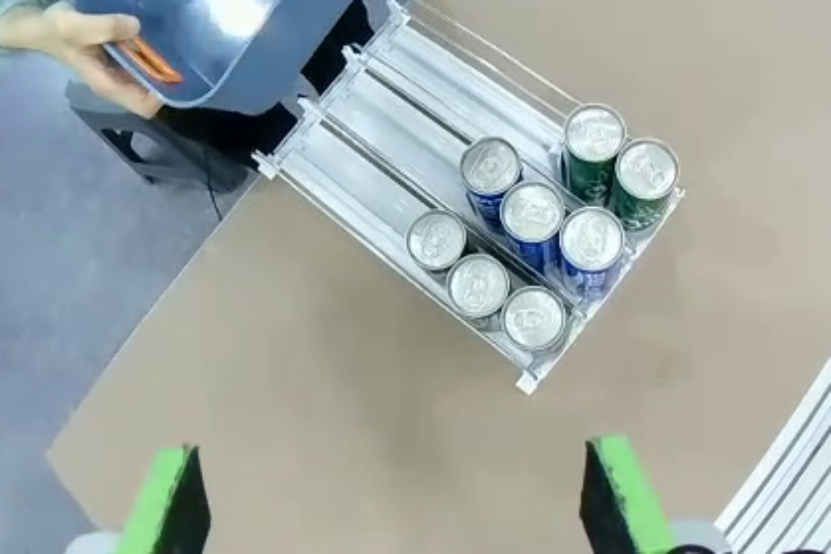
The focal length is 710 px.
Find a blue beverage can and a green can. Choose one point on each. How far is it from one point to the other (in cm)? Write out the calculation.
Blue beverage can: at (532, 205), depth ≈ 56.1 cm
Green can: at (593, 128), depth ≈ 56.7 cm
Gap across the image ≈ 8.4 cm
Depth gap = 56.7 − 56.1 = 0.6 cm
Straight-line distance = √(gap across the image² + depth gap²) = √(8.4² + 0.6²) = 8.4 cm
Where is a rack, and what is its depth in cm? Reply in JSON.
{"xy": [373, 155], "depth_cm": 75.6}
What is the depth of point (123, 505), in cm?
72.5
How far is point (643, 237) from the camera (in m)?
0.663
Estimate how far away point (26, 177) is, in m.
1.967
